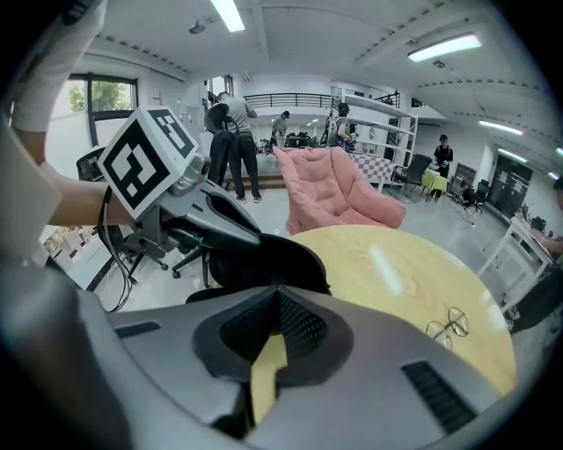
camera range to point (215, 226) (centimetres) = 13
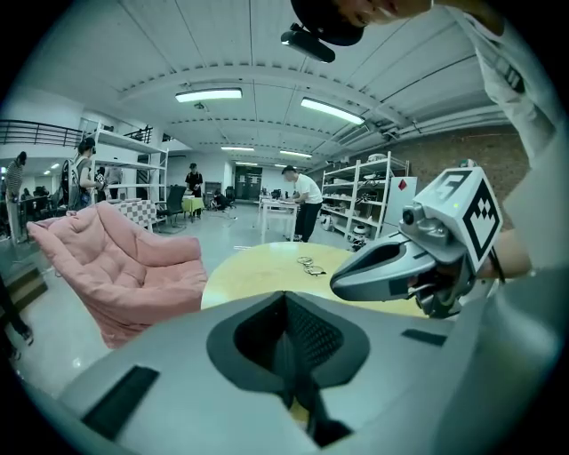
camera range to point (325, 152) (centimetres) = 489
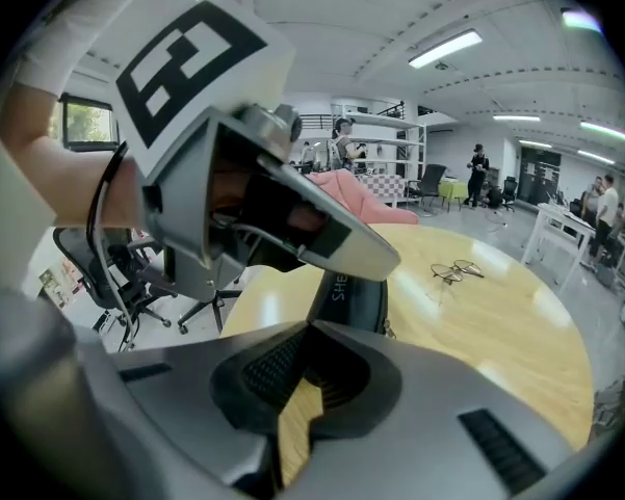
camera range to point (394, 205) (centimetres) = 216
